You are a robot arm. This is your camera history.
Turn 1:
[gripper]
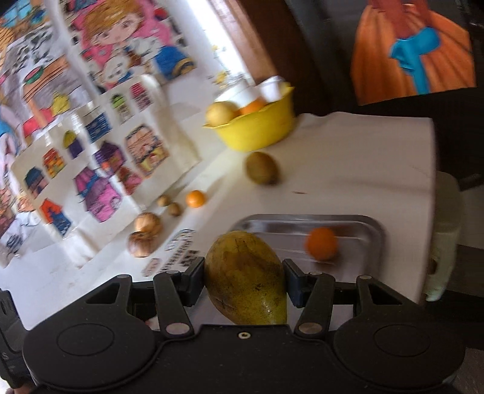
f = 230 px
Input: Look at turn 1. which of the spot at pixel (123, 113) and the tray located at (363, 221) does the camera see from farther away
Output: The spot at pixel (123, 113) is the more distant one.
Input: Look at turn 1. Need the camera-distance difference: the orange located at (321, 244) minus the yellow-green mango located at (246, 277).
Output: 0.10 m behind.
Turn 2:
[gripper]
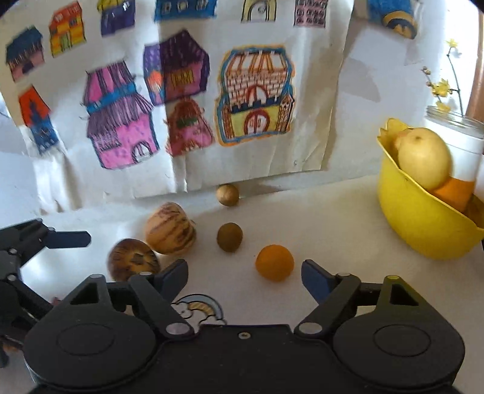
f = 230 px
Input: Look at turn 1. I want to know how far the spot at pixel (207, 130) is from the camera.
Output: The depth is 0.53 m.
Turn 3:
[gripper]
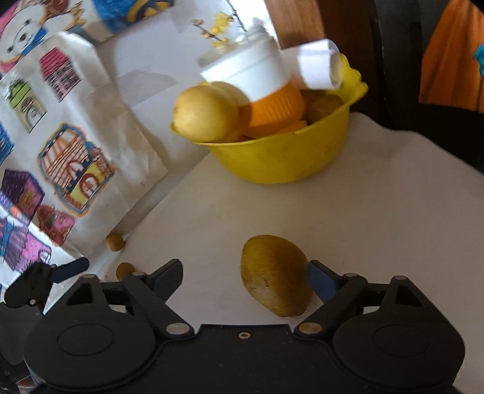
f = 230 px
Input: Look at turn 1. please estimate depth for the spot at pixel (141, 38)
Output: 0.36 m or so.
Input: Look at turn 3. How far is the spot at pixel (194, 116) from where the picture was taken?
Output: Close to 0.17 m.
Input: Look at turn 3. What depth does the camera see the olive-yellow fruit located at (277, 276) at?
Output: It's about 0.15 m away.
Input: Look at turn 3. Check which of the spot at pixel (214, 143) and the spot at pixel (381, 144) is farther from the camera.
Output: The spot at pixel (381, 144), by depth.
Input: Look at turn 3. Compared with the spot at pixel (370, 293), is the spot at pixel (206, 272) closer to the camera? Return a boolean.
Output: False
